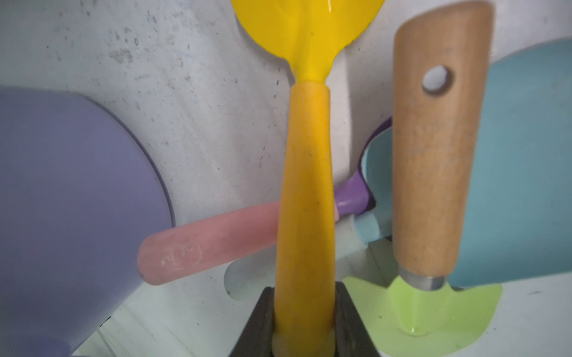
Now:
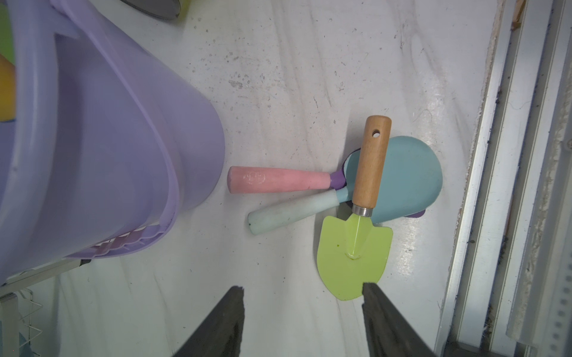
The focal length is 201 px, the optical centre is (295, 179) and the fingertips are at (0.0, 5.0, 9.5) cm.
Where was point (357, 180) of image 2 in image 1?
[400, 220]
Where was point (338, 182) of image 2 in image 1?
[356, 201]
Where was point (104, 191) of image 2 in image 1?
out of view
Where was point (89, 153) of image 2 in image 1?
out of view
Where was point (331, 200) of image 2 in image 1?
[348, 247]
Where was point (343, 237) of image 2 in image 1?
[388, 309]
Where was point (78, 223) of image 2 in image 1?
out of view
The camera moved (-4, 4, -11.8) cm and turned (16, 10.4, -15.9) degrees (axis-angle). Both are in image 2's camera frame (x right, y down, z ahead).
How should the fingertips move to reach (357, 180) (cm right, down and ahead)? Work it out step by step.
Match in image 1: (400, 220)
Lens distortion: small
With the camera's turn undone = (400, 220) rotated by (-16, -10.4, 15.9) degrees = (343, 302)
Shift in y = 302 - 180 = 122 px
Pixels from centre = 302 - 179 = 123 px
Depth = (focal length * move down - pixels from centre * move ahead) / shift = (201 * 4 - 123 * (-11.8)) / 122 = (804 - (-1451.4)) / 122 = 2255.4 / 122 = 18.5 cm
Right of the camera = (x - centre x) * depth / focal length = (357 - 295) * 18.5 / 201 = 5.7 cm
Down from the camera = (y - centre y) * depth / focal length = (180 - 179) * 18.5 / 201 = 0.1 cm
From the fingertips = (right, down, depth) - fingertips = (5.7, 0.1, 18.5) - (0.0, 5.0, 9.5) = (5.7, -4.9, 9.0) cm
Between the fingers? no
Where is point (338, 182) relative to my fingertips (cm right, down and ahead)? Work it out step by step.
Match in image 1: (356, 201)
Lens distortion: small
With the camera's turn undone = (356, 201) rotated by (-16, -10.4, 15.9) degrees = (305, 271)
Shift in y = 271 - 182 = 89 px
Pixels from centre = 271 - 179 = 92 px
Depth = (focal length * move down - pixels from centre * move ahead) / shift = (201 * 4 - 92 * (-11.8)) / 89 = (804 - (-1085.6)) / 89 = 1889.6 / 89 = 21.2 cm
Right of the camera = (x - centre x) * depth / focal length = (338 - 295) * 21.2 / 201 = 4.5 cm
Down from the camera = (y - centre y) * depth / focal length = (182 - 179) * 21.2 / 201 = 0.3 cm
From the fingertips = (right, down, depth) - fingertips = (4.5, 0.3, 21.2) - (0.0, 5.0, 9.5) = (4.5, -4.7, 11.7) cm
Between the fingers? no
